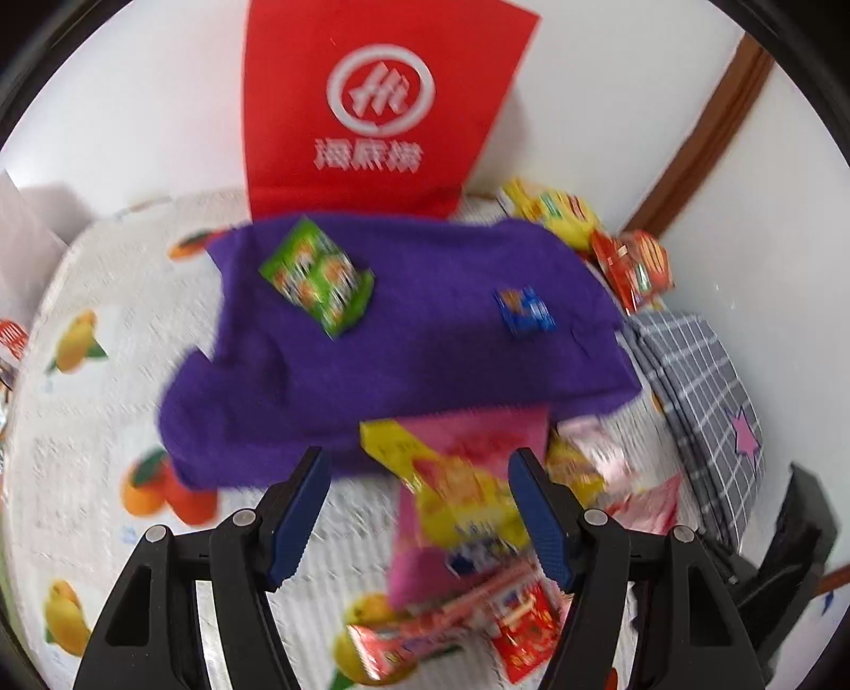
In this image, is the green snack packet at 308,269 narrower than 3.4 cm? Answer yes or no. No
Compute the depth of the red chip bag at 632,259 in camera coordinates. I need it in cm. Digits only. 35.3
